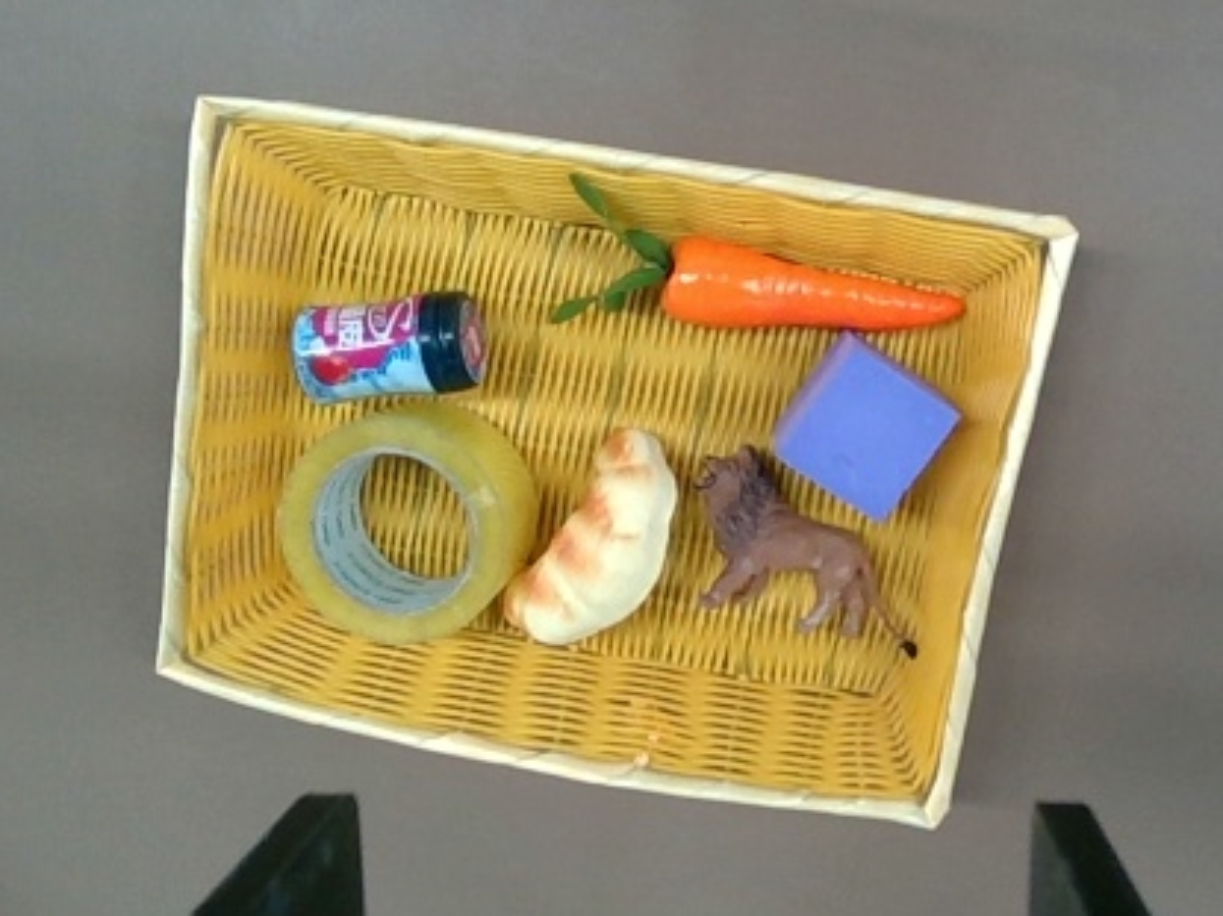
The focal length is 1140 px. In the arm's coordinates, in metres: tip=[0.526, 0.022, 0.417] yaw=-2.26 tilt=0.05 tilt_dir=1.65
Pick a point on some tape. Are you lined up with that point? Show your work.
Tape: pixel (352, 584)
Spot straight below the gripper: (780, 420)
Offset right in the picture ≈ -0.209 m
Offset up in the picture ≈ -0.079 m
Picture right, in the arm's axes = (cos(yaw), sin(yaw)) = (cos(-2.26), sin(-2.26)) = (-0.636, -0.772)
Picture up, in the arm's axes = (-sin(yaw), cos(yaw)) = (0.772, -0.636)
Move = offset right × picture right + offset up × picture up = -0.209 × (-0.636, -0.772) + (-0.079) × (0.772, -0.636) = (0.072, 0.212) m
New position = tip + move = (0.526, 0.022) + (0.072, 0.212) = (0.598, 0.234) m
Length of the move = √(0.072² + 0.212²) = 0.224 m
Lined up (within 0.02 m)? 0.224 ≥ 0.02, so no
